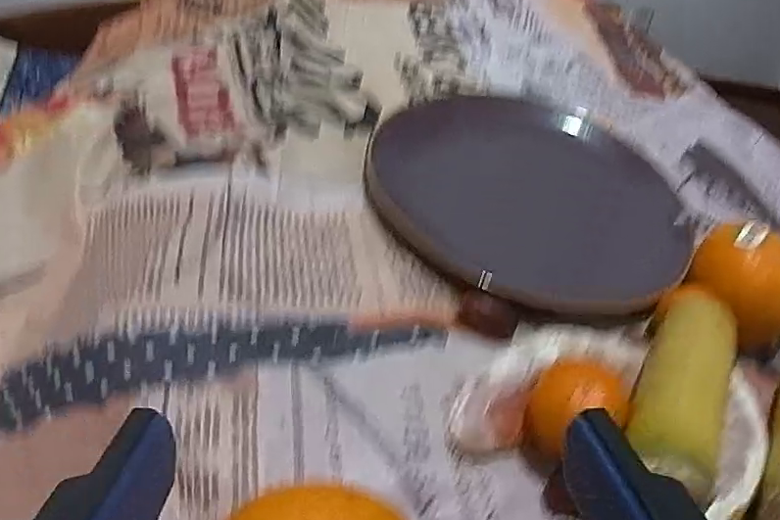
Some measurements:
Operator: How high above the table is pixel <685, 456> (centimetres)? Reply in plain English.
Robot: Relative to the table, the height of pixel <685, 456> is 5.0 cm.
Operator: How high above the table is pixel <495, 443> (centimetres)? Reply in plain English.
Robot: Relative to the table, the height of pixel <495, 443> is 0.0 cm.
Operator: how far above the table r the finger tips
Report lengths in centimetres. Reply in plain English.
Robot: To bring its tips level with the table, the hand must descend 7.4 cm.
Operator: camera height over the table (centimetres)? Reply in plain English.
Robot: The lens's height over the table is 18.6 cm.
